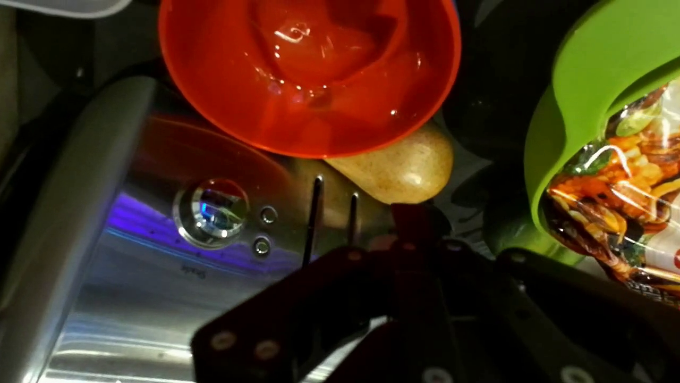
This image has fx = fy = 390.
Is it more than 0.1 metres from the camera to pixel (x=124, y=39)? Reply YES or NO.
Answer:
YES
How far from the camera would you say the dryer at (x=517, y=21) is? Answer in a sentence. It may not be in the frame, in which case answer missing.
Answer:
missing
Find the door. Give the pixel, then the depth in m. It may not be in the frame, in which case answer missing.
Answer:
missing
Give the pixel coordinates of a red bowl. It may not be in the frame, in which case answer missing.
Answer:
(x=314, y=106)
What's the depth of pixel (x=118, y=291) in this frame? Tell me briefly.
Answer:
About 0.17 metres.
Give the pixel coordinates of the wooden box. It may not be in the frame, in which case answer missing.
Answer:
missing
